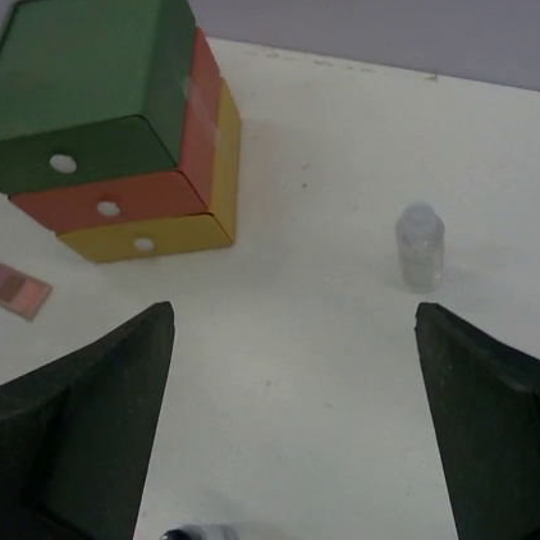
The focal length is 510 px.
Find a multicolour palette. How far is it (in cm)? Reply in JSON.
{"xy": [5, 287], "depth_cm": 62.1}
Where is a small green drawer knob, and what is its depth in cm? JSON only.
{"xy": [63, 163], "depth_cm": 43.9}
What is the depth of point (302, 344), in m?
0.50
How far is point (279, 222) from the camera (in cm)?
57.8
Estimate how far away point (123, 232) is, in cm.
53.8
